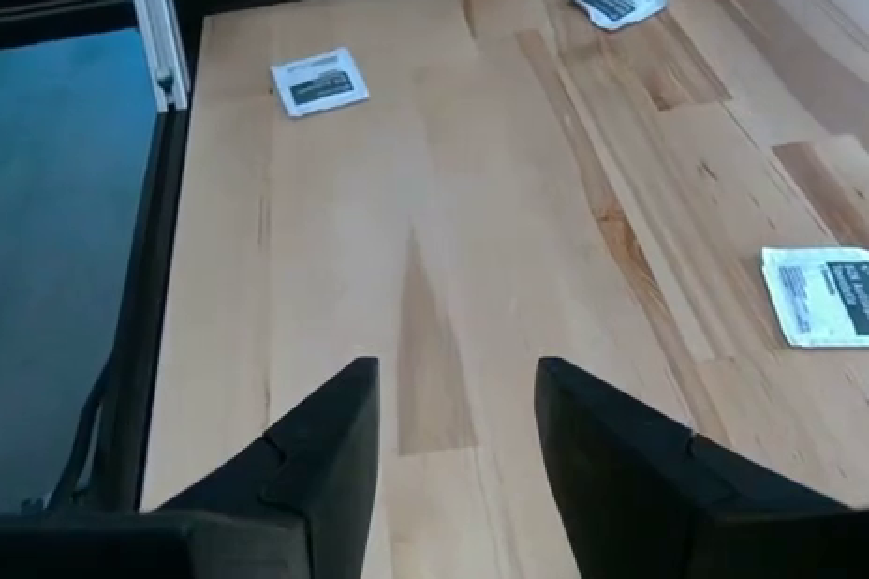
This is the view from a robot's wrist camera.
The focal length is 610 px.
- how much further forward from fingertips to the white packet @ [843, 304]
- 0.138 m.
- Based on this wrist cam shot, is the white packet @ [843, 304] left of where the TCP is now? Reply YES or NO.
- NO.
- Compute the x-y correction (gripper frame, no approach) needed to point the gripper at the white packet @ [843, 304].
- Right 0.173 m and down 0.045 m.
